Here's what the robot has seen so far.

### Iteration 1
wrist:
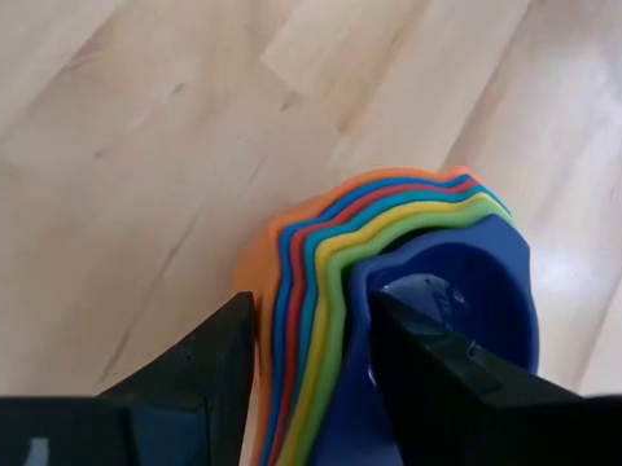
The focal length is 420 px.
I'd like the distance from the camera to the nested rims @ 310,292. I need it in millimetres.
Somewhere near 92 millimeters.
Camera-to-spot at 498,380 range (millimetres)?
That's 64 millimeters.
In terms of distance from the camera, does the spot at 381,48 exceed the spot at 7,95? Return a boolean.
True
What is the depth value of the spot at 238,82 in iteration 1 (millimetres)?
Roughly 144 millimeters.

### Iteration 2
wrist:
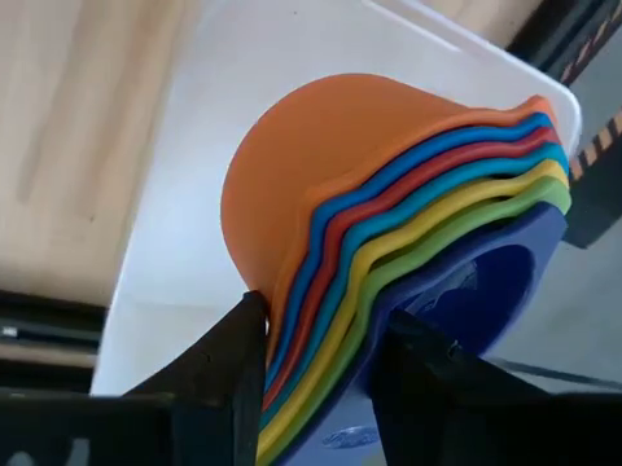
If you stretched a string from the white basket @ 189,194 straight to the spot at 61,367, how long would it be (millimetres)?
143 millimeters or so.

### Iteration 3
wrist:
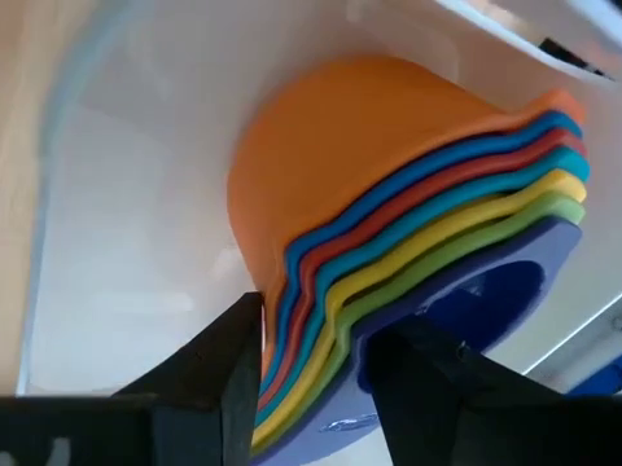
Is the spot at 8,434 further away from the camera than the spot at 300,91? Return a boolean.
False
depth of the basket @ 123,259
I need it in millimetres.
About 145 millimeters.

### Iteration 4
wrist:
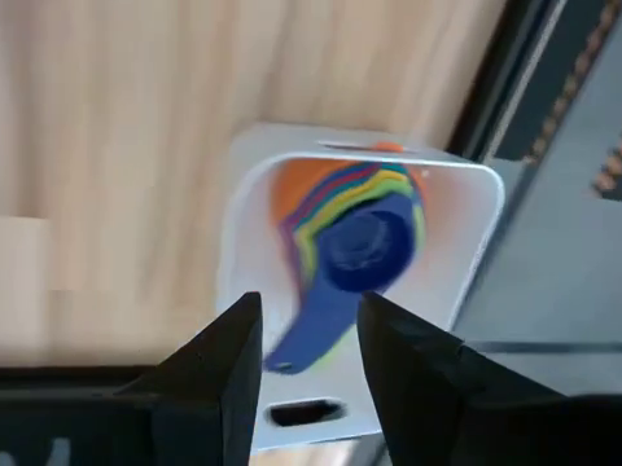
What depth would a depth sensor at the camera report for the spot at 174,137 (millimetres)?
I'd estimate 239 millimeters.
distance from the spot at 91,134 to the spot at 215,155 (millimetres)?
Around 70 millimeters.
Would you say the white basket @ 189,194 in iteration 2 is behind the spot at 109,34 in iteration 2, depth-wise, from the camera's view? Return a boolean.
True
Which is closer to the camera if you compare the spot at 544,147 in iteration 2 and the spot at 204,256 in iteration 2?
The spot at 544,147 in iteration 2 is closest.
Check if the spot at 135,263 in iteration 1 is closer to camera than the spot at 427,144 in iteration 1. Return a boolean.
True
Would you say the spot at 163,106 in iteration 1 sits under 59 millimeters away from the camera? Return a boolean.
False
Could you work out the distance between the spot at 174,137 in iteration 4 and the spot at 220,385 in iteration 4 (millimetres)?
Somewhere around 207 millimeters.
